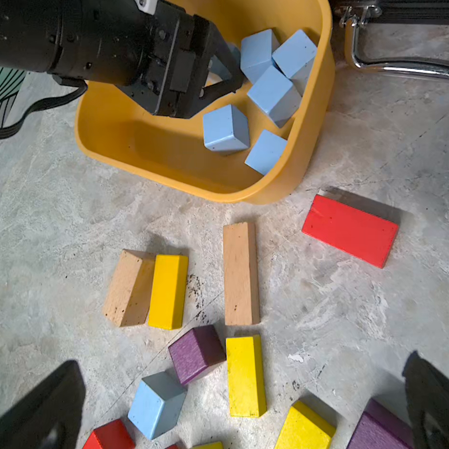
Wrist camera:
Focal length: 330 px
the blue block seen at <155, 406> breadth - 38 millimeters
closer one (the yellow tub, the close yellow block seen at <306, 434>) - the close yellow block
